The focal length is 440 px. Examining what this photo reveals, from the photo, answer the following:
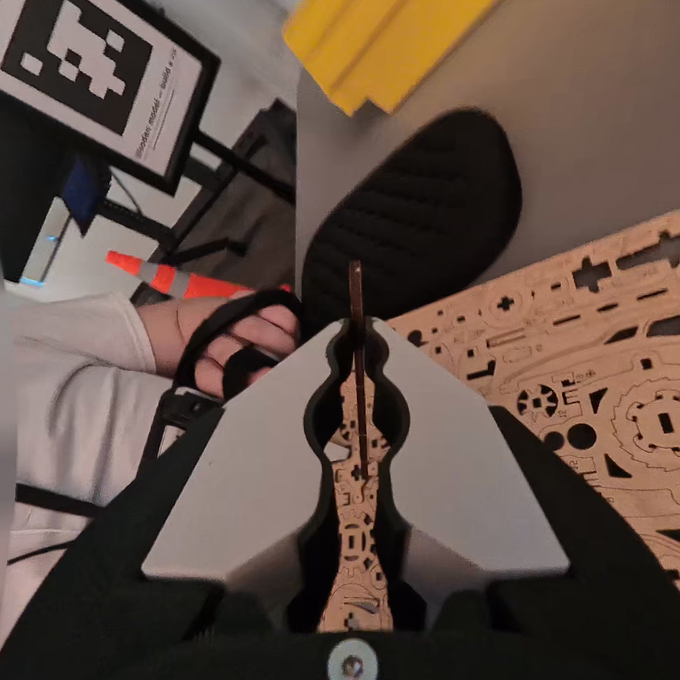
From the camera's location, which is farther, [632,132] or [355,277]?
[632,132]

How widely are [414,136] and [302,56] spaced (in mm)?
102

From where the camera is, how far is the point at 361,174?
37.9cm

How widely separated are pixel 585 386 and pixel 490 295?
0.226 feet

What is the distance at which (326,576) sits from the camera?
0.218 meters

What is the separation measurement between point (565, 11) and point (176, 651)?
33.6 cm

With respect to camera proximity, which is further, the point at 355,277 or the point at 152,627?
the point at 355,277

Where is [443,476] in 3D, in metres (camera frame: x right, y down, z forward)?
(0.019, 0.025, 0.077)

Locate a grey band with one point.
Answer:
[176, 279]

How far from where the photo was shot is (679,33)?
0.196 meters

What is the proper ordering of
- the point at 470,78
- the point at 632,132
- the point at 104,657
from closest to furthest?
the point at 104,657, the point at 632,132, the point at 470,78

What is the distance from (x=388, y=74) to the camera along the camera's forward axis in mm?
342

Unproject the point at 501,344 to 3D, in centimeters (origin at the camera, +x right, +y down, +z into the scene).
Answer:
(8.1, 0.2, 21.7)

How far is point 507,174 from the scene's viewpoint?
0.773ft

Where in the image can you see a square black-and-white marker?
(74, 52)

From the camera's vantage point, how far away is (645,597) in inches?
2.25

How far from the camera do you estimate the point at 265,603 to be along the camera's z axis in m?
0.068

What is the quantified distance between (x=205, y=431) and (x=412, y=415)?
0.043m

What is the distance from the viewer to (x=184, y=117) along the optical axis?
75.2cm
